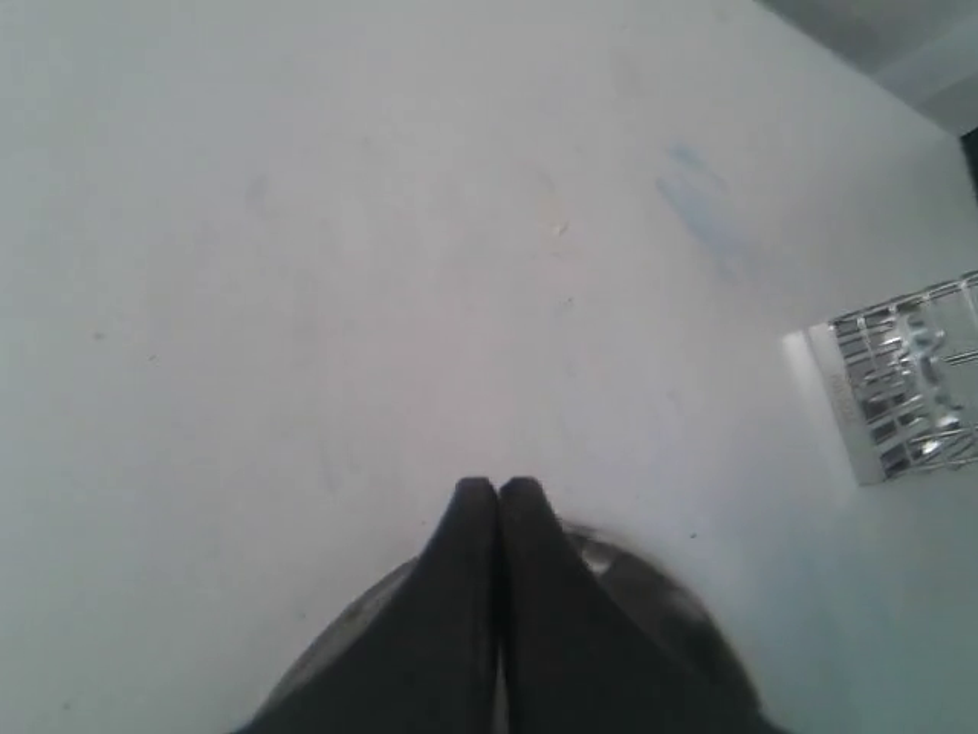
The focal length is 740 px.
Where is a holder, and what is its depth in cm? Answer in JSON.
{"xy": [902, 383], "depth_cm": 49.6}
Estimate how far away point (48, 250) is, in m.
0.212
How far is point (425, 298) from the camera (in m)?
0.288
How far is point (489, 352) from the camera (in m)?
0.299
